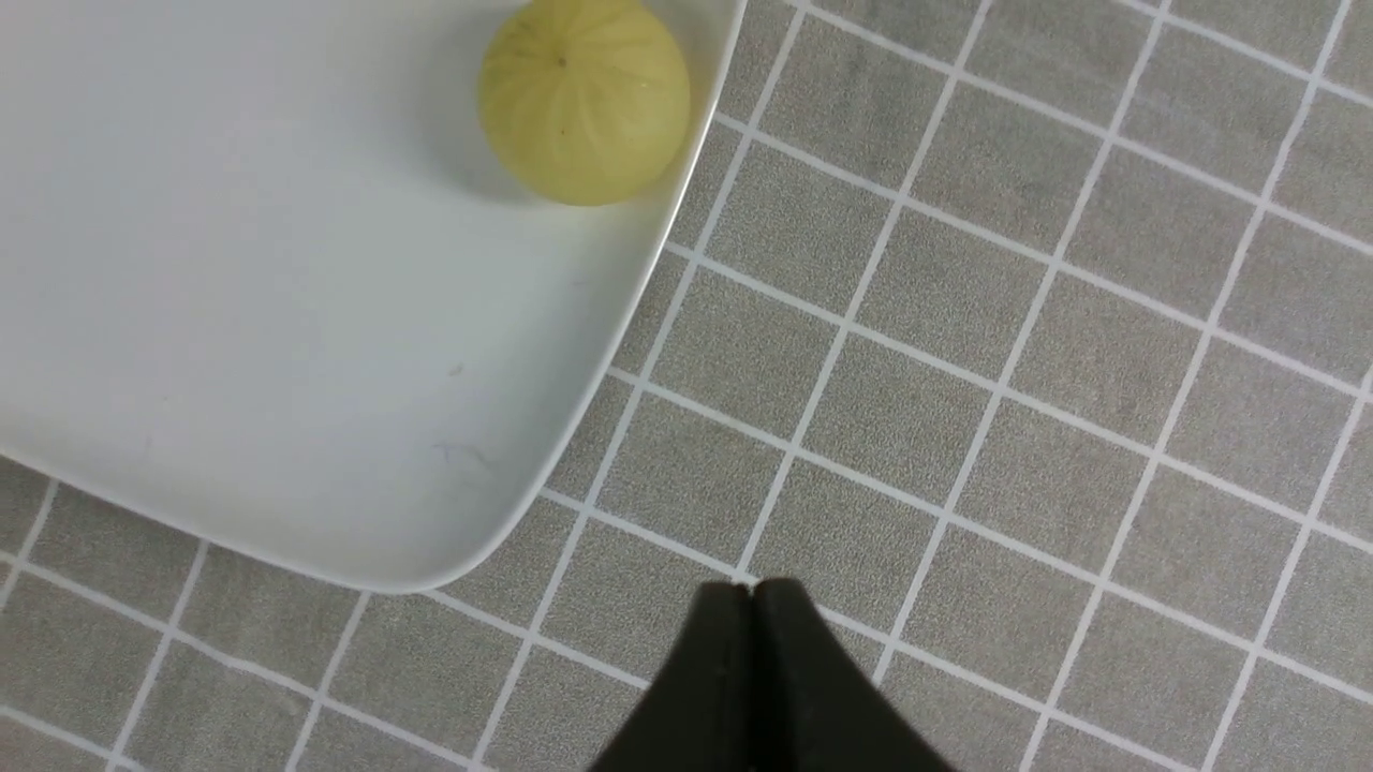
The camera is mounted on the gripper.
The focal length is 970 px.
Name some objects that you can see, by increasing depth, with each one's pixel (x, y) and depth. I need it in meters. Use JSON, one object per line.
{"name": "yellow round object", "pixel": [584, 102], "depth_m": 0.241}
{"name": "white tray", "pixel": [274, 288], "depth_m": 0.276}

